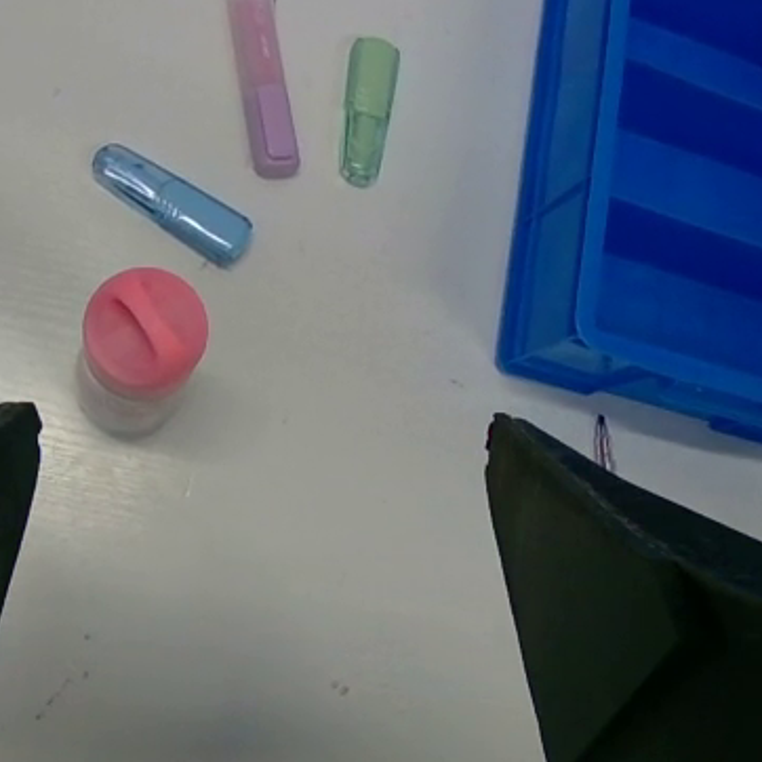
range to the blue tray at <723, 249> from gripper tips: 37.5 cm
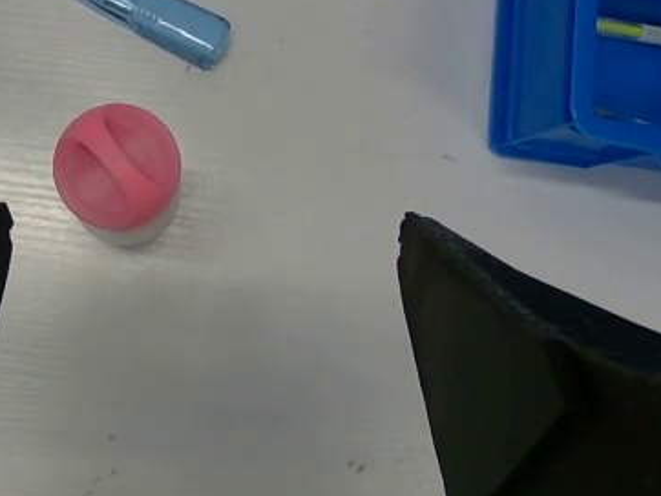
range to the yellow pen at <649, 33> from gripper tips: 34.0 cm
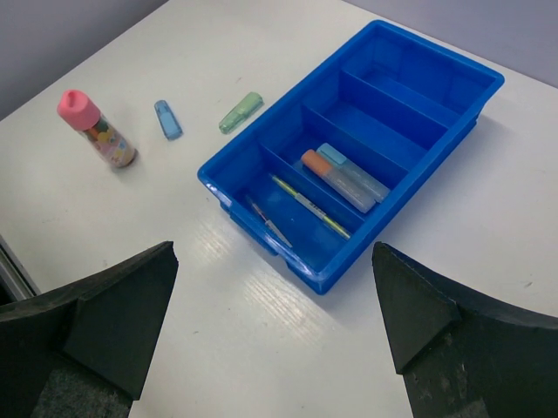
range to the yellow pen at <299, 198> from gripper tips: 30.4 cm
